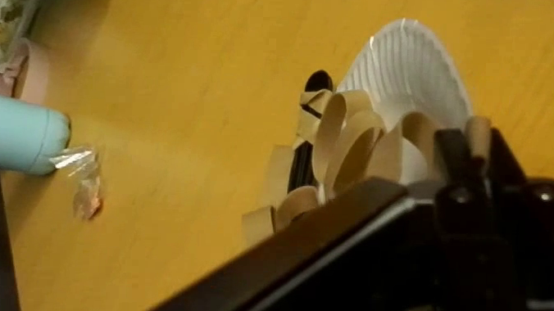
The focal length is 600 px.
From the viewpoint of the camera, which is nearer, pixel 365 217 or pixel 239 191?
pixel 365 217

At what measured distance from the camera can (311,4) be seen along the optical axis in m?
0.378

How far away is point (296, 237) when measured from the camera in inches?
4.50

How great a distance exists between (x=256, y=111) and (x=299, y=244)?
0.290 metres

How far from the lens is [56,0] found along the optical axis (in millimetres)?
845

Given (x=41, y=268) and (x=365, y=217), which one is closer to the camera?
(x=365, y=217)

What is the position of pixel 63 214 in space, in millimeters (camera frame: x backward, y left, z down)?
(-617, 200, 55)

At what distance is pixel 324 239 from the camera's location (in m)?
0.111

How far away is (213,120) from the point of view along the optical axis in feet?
1.438

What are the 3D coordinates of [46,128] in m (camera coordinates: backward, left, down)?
(-0.643, 0.228, -0.029)

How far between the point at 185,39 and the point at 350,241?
1.384ft

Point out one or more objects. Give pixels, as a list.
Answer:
- white ridged plate (410, 64)

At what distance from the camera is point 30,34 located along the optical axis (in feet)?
2.964

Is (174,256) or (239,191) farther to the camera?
(174,256)

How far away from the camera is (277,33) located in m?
0.401

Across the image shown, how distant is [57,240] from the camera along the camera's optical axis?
61.1 cm

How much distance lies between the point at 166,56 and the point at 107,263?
0.176 meters

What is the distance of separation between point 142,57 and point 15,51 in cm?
38.3
